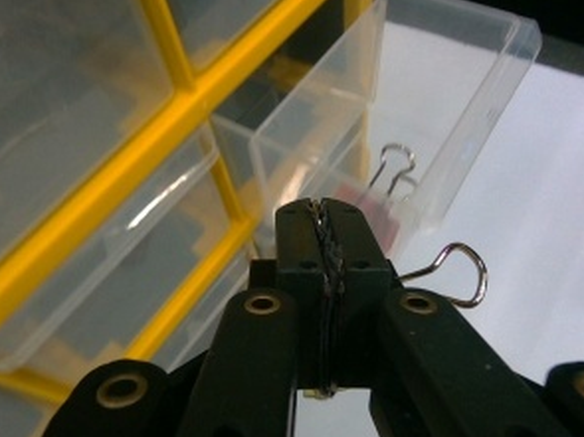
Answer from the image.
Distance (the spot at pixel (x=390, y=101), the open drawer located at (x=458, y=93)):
4.4 cm.
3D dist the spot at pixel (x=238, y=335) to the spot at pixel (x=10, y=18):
10.1 cm.
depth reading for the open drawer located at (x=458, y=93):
23.8 cm.
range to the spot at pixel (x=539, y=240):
35.3 cm.
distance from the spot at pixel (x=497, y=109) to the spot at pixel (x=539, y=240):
21.7 cm.
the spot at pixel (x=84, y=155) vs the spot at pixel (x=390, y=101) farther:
The spot at pixel (x=390, y=101).
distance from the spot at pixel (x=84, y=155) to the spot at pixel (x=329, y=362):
10.7 cm.
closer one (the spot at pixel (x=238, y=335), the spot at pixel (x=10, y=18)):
The spot at pixel (x=238, y=335).
